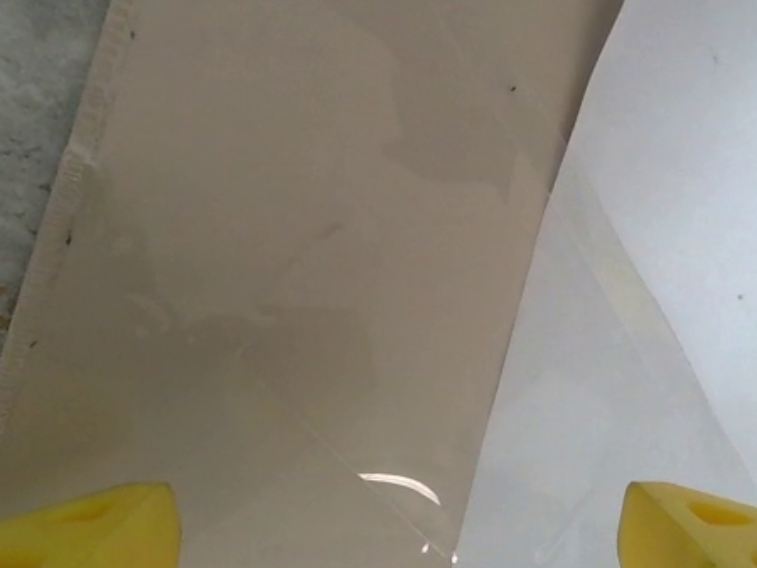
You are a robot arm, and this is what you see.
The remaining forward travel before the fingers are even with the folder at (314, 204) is 4.3 cm.
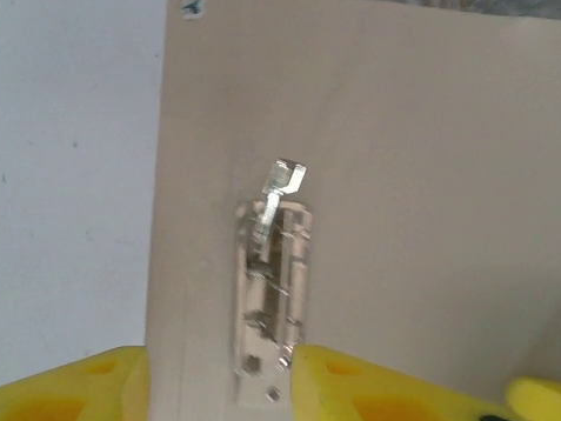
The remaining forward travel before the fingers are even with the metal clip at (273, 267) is 12.2 cm.
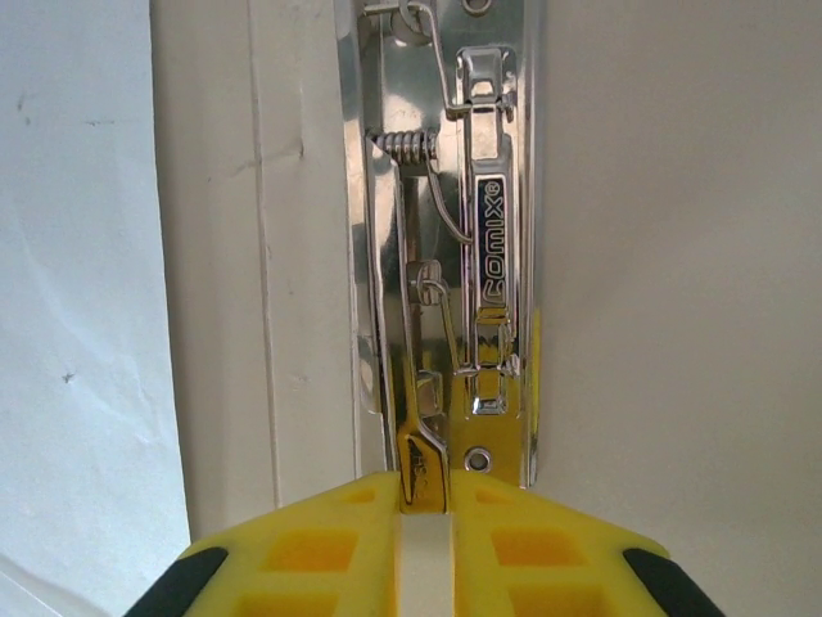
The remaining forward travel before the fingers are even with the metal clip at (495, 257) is 2.2 cm.
